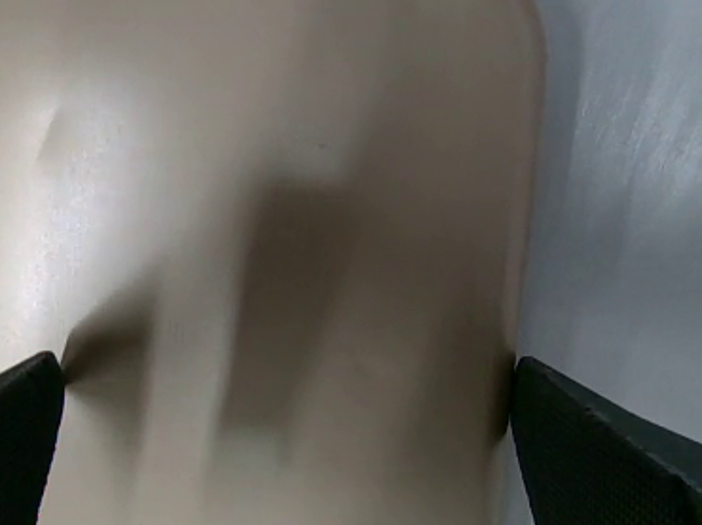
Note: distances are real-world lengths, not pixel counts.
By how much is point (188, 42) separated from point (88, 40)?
0.019 m

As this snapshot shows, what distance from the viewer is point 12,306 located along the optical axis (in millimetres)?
143

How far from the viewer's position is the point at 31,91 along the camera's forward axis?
0.441 feet

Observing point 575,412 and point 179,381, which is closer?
point 575,412

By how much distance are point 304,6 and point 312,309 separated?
0.053m

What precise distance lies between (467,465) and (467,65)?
72mm

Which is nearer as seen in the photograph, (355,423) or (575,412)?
(575,412)

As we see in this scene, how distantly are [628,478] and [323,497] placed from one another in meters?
0.062

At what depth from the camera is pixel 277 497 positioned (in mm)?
144

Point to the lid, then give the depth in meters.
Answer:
(162,215), 0.136 meters

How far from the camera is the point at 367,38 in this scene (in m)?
0.126

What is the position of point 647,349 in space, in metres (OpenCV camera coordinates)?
(0.060, 0.018, 0.154)

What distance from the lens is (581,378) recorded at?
161 mm

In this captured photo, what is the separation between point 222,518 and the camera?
0.146 metres

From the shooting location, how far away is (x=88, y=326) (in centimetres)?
14.2

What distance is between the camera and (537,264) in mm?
161

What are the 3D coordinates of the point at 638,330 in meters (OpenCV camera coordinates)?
(0.058, 0.014, 0.154)
